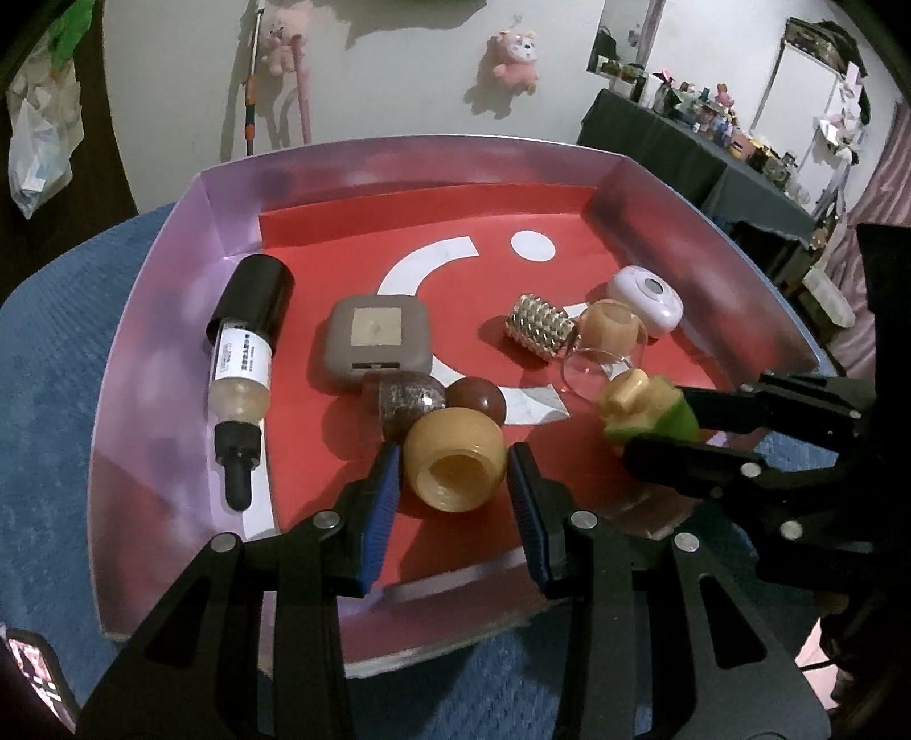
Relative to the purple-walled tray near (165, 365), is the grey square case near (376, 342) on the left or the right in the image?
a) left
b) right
b
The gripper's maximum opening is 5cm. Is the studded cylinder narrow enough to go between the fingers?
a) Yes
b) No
a
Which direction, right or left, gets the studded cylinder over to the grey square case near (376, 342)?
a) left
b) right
a
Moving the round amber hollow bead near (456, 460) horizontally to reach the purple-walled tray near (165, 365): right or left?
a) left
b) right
a
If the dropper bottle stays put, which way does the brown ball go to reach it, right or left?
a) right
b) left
b
